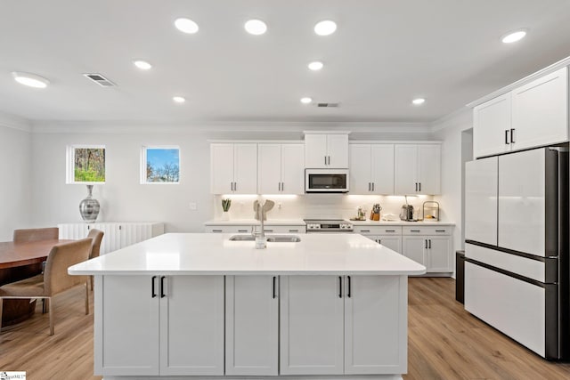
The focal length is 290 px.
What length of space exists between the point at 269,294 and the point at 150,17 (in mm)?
2180

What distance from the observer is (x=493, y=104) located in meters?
3.04

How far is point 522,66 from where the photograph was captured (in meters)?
3.01

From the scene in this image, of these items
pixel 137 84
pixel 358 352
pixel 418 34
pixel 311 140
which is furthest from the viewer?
pixel 311 140

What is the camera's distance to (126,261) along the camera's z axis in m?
2.02

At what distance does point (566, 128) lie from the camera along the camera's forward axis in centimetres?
230

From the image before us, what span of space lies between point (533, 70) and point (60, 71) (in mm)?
5085

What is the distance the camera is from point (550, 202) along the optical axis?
7.79ft

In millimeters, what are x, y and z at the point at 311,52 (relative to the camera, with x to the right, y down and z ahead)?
(242, -1273, 2693)

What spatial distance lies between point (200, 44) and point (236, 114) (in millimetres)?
2288

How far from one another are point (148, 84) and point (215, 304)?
280 cm

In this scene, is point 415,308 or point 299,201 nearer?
point 415,308

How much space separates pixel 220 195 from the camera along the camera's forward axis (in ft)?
17.7

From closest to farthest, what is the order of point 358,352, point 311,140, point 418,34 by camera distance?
point 358,352 < point 418,34 < point 311,140

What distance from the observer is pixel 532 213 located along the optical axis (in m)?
2.50

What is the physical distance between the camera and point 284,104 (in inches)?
169

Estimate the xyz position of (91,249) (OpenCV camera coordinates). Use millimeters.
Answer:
(-2488, 766, 3750)

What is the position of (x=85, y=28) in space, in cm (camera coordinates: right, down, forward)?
(-158, -127, 230)

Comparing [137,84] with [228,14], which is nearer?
[228,14]

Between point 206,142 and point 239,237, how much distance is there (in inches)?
117

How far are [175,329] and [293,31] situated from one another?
2.41 meters

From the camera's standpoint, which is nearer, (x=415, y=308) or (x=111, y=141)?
(x=415, y=308)

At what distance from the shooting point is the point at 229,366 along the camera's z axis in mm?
2014
